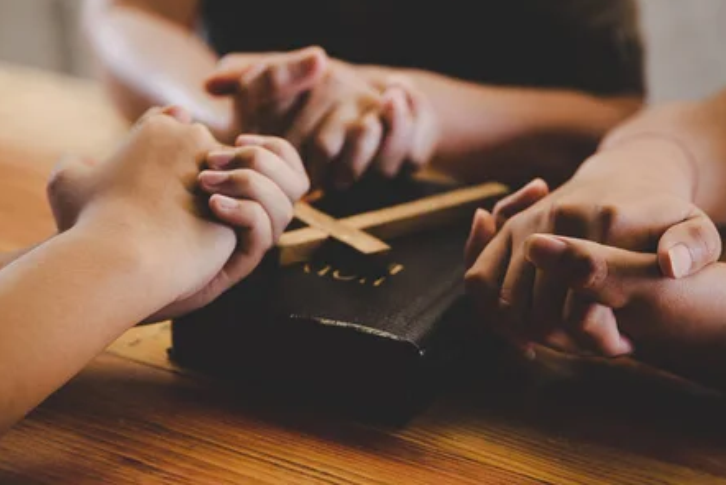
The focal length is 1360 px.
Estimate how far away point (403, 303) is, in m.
0.69
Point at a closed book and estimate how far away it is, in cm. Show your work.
Location: (349, 316)
Edge pixels: (178, 362), (460, 280)
Size in pixels = √((460 - 178)² + (362 - 280)²) = 294 px
Physical size ≈ 14.8 cm
Distance = focal length · physical size / size in pixels = 1360 · 14.8 / 294 = 68.5 cm
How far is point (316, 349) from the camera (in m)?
0.67
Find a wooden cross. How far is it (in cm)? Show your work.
Location: (381, 222)
Edge pixels: (278, 245), (506, 193)
Size in pixels = √((506 - 278)² + (245 - 193)²) = 234 px
Physical size ≈ 13.3 cm
Distance = focal length · physical size / size in pixels = 1360 · 13.3 / 234 = 77.3 cm
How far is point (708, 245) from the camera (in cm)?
65.0
